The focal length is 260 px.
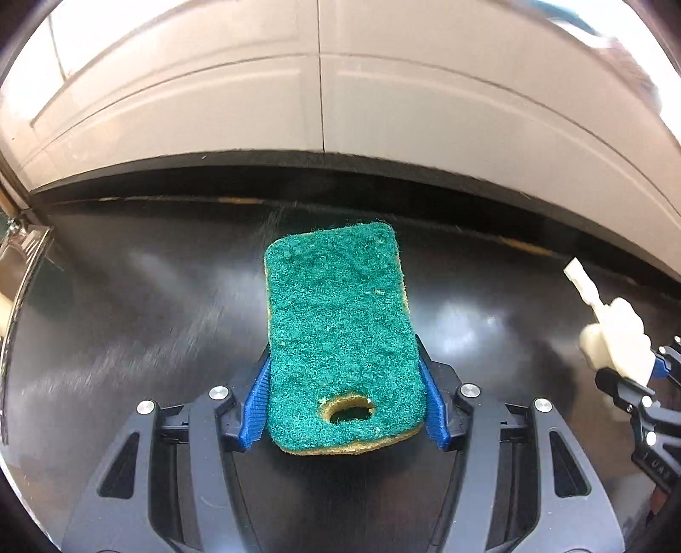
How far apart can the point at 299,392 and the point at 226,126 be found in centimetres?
19.4

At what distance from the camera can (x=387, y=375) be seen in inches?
3.70

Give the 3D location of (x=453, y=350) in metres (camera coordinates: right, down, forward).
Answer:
(0.071, 0.047, 0.152)

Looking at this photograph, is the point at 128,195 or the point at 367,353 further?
the point at 128,195

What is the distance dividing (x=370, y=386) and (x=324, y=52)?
0.177 metres

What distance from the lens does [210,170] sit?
18.9 centimetres

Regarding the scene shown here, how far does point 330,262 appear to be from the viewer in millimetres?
118

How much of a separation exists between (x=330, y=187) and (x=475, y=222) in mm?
119

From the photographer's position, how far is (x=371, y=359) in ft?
0.321

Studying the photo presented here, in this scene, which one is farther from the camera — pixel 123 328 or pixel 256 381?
pixel 123 328

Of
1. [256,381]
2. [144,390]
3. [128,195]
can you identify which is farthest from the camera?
[128,195]

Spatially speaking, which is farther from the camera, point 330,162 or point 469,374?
point 330,162

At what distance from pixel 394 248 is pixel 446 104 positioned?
0.344ft

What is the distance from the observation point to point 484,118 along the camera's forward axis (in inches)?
5.08

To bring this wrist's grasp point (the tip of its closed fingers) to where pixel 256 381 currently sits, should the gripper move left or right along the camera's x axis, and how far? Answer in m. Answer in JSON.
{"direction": "left", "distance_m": 0.031}

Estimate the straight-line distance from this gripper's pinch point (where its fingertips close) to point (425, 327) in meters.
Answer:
0.061

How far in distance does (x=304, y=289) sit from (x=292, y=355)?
0.030 metres

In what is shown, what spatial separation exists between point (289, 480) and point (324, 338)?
9.5 cm

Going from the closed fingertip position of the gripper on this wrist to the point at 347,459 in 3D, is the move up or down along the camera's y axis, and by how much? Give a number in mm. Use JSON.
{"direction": "down", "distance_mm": 68}

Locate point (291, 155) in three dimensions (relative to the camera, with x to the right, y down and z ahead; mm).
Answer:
(-39, -92, 182)

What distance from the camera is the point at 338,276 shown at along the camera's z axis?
0.115m

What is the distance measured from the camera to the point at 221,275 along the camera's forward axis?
0.582 ft

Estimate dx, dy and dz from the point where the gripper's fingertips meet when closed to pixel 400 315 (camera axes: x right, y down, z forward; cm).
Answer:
(2.5, -1.8, -2.4)

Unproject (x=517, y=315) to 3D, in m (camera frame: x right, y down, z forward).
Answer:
(0.131, 0.030, 0.162)

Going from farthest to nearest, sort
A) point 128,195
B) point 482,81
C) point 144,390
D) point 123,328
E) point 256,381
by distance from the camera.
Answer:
point 128,195 → point 123,328 → point 144,390 → point 482,81 → point 256,381

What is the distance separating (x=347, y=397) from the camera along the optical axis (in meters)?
0.091

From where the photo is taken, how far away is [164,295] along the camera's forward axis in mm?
168
